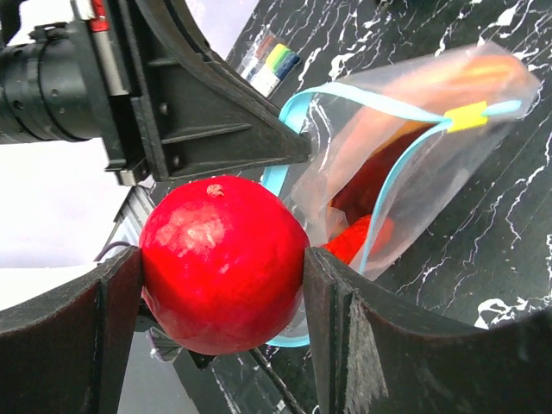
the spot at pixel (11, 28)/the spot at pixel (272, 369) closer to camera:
the spot at pixel (11, 28)
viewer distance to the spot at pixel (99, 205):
29.5 inches
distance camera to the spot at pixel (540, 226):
12.6 inches
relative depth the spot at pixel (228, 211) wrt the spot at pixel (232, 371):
-13.6 inches
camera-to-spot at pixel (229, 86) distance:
7.6 inches
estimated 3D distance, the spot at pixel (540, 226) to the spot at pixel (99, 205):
28.4 inches
